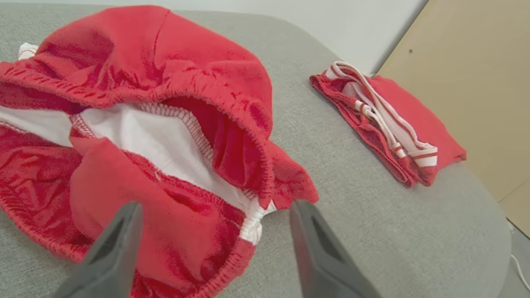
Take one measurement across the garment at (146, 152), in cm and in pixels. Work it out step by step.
Real size ≈ 15.3 cm
Endpoints: (43, 41), (248, 262)
Apparent size = √((248 - 43)² + (262 - 41)²) = 301 px
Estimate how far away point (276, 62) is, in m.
0.445
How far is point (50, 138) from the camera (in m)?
0.193
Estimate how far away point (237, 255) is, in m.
0.163
